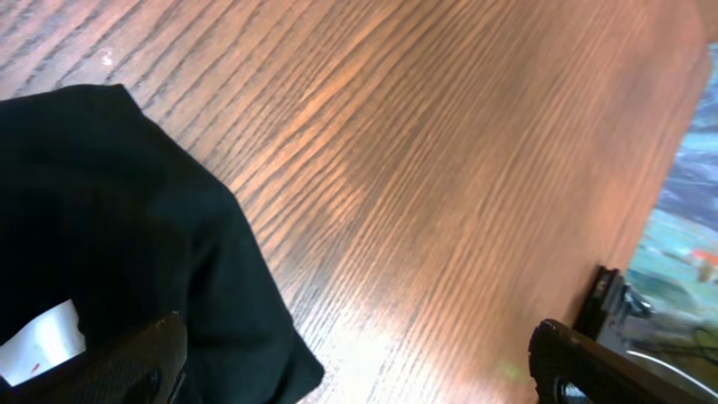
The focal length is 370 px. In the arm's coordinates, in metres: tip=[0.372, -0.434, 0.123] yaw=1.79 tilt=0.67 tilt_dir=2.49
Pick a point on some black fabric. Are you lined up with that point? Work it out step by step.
Black fabric: at (128, 239)
Where the gripper would land, going straight down: (244, 255)
Error right in the picture: about -0.052 m
Error up in the picture: about 0.013 m
Picture right, in the arm's axes = (cos(yaw), sin(yaw)) = (cos(1.79), sin(1.79)) = (-0.217, 0.976)
Picture up, in the arm's axes = (-sin(yaw), cos(yaw)) = (-0.976, -0.217)
Move = error right * picture right + error up * picture up = -0.052 * (-0.217, 0.976) + 0.013 * (-0.976, -0.217) = (-0.001, -0.054) m
Goal = tip + move = (0.372, -0.434) + (-0.001, -0.054) = (0.371, -0.488) m
Distance to move = sqrt((-0.001)^2 + (-0.054)^2) = 0.054 m
Lined up (within 0.02 m)? 0.054 >= 0.02, so no
